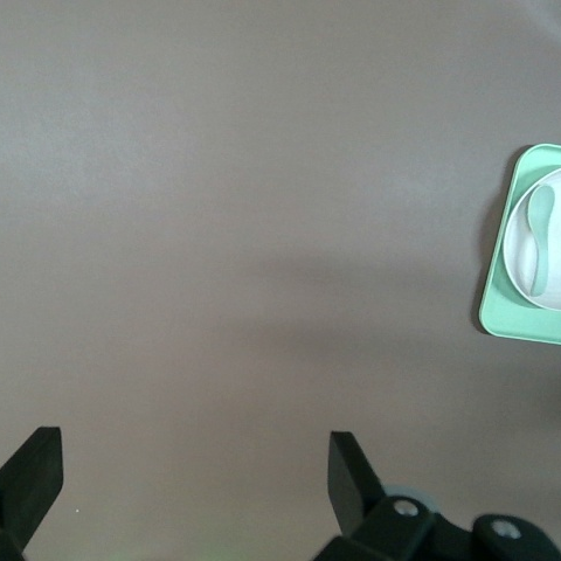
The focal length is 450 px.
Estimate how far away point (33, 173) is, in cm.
58.2
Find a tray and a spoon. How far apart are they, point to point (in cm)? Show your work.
Tray: at (507, 314), depth ≈ 63.8 cm
Spoon: at (541, 199), depth ≈ 60.7 cm
Offset across the image ≈ 16.1 cm
Depth offset = 63.8 - 60.7 = 3.1 cm
Distance = sqrt(offset across the image^2 + depth offset^2) = sqrt(16.1^2 + 3.1^2) = 16.4 cm
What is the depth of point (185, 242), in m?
0.606
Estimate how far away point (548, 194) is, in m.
0.606
